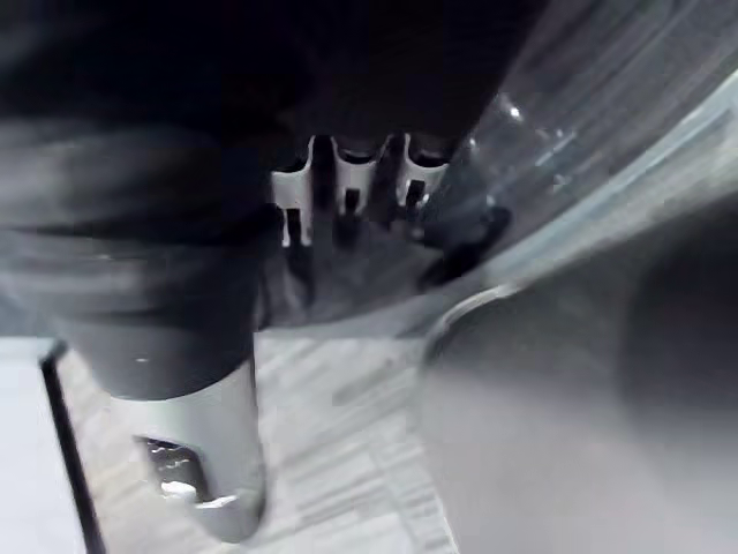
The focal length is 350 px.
closer to camera: the surface at (x=197, y=336) or the surface at (x=414, y=249)? Answer in a sentence.

In the comparison between the surface at (x=197, y=336) and the surface at (x=414, y=249), the closer to the camera is the surface at (x=197, y=336).

Which object lies further away from the lens, the surface at (x=311, y=266) or the surface at (x=236, y=388)? Answer in a sentence.

Out of the surface at (x=311, y=266) and the surface at (x=236, y=388), the one further from the camera is the surface at (x=311, y=266).

Tell me how far into the scene the surface at (x=548, y=233) sits, measured from the camera. Answer in a sentence.

The surface at (x=548, y=233) is at a depth of 26.8 cm.

Can you tell how far the surface at (x=382, y=115) is from the camera? Answer in a sentence.

The depth of the surface at (x=382, y=115) is 6.2 cm.

The surface at (x=198, y=412) is how far from the camera? Answer in a sentence.

The distance between the camera and the surface at (x=198, y=412) comes out to 8.6 cm.

